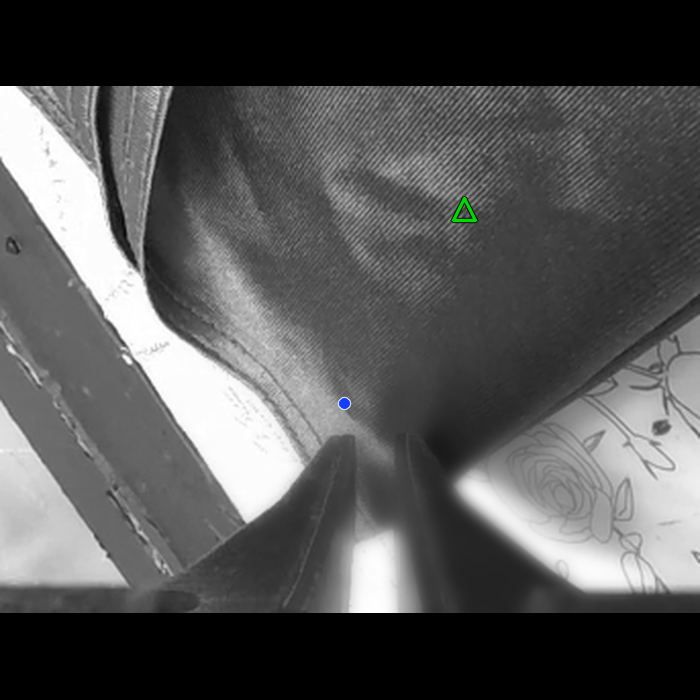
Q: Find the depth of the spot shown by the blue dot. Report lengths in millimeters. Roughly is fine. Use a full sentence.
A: Along the camera's viewing axis, the spot shown by the blue dot is 154 mm out.
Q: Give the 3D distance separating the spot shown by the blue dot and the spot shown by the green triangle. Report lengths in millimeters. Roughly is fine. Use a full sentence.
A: The spot shown by the blue dot and the spot shown by the green triangle are 52 mm apart.
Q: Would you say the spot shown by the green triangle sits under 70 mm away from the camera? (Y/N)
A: N
